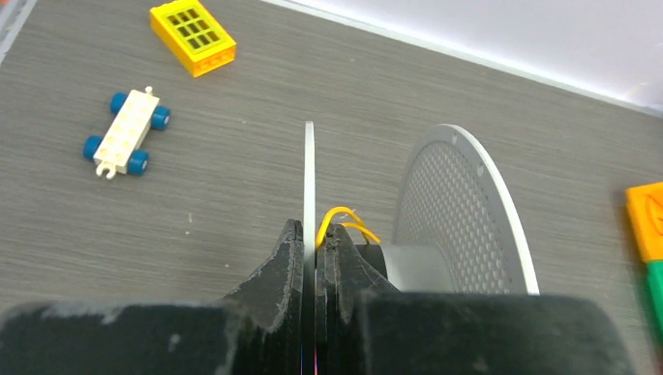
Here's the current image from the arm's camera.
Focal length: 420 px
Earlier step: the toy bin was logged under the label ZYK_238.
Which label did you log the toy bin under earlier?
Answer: ZYK_238
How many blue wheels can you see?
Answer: Four
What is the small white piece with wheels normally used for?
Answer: It is a toy vehicle base that children roll around and build on with blocks.
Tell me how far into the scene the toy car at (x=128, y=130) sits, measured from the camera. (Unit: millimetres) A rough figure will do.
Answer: roughly 448 millimetres
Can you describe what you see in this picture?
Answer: A dark gripper holds a round, whitish object with a textured face and yellow wires beside it, above a grey wood-look surface with colourful toy pieces lying on it.
